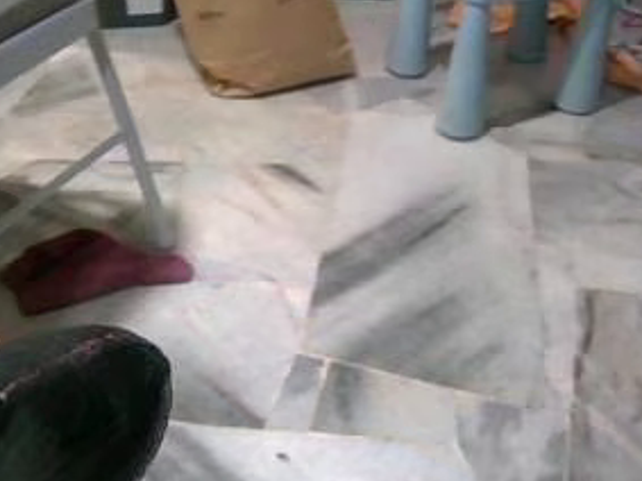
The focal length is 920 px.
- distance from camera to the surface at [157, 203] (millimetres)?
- I'd estimate 1287 millimetres.
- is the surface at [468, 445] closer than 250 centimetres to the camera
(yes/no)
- yes
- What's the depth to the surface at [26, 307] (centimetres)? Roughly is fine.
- It's about 121 centimetres away.
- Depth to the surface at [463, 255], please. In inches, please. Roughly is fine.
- Estimated at 52 inches.
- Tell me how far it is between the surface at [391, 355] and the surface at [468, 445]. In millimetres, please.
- About 166 millimetres.
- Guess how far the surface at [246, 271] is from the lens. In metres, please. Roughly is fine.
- It's about 1.28 metres away.
